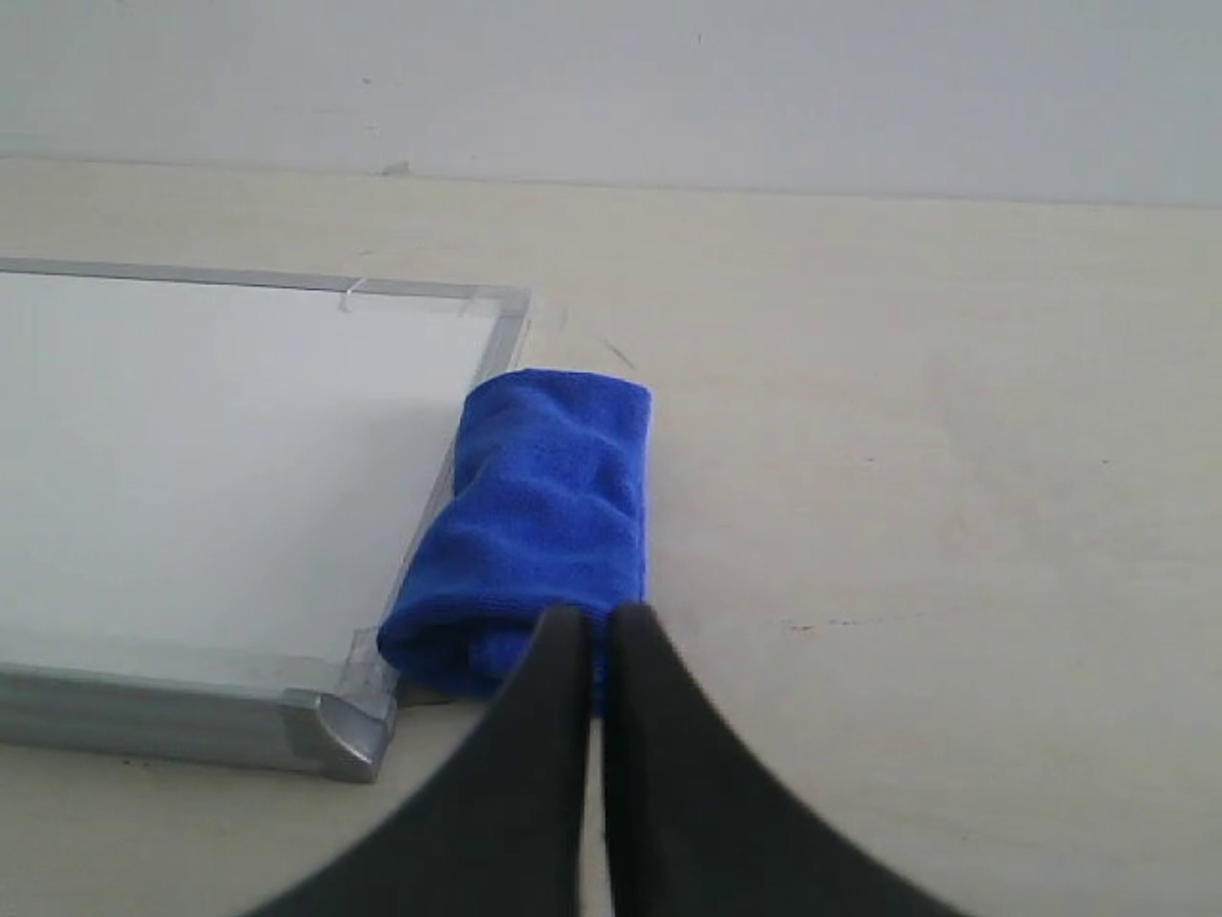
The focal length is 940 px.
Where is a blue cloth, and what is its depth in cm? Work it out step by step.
Position in the image: (541, 526)
Opposite edges: (450, 504), (644, 577)
Apparent span = √((644 − 450)² + (577 − 504)²) = 207 px
Real span ≈ 7.4 cm
Depth = focal length × real span / apparent span = 940 × 7.4 / 207 = 33.6 cm
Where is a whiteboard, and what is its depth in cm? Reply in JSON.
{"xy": [226, 440], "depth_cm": 42.6}
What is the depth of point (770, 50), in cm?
60.3
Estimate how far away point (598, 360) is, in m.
0.483
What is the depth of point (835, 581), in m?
0.359
